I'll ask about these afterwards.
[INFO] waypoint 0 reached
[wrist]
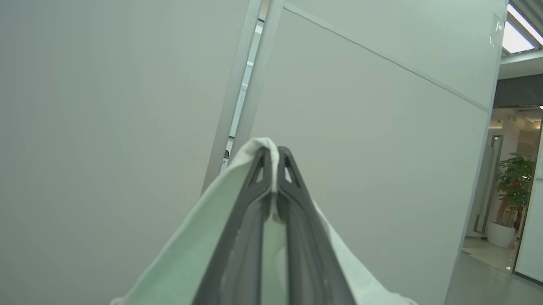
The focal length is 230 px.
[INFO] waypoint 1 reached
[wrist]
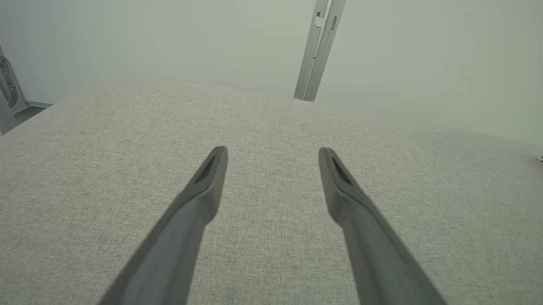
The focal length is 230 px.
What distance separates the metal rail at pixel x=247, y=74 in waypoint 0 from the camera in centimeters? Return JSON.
{"result_cm": 54.2}
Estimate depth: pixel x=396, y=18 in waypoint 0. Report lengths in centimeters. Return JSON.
{"result_cm": 66.8}
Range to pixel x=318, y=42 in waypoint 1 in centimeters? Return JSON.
{"result_cm": 65.5}
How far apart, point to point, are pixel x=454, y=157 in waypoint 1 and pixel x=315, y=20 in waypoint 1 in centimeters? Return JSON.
{"result_cm": 49.3}
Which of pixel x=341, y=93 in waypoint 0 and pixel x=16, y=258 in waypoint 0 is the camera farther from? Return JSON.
{"result": "pixel x=341, y=93 in waypoint 0"}
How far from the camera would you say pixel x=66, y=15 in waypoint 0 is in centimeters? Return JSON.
{"result_cm": 39.5}
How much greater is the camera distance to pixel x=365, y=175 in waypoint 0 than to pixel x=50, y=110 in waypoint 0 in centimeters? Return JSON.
{"result_cm": 29.6}
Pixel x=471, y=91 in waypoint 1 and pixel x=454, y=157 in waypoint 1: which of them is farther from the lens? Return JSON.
{"result": "pixel x=471, y=91 in waypoint 1"}
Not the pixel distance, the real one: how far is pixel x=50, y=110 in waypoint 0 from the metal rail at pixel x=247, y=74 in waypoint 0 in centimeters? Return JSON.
{"result_cm": 41.2}
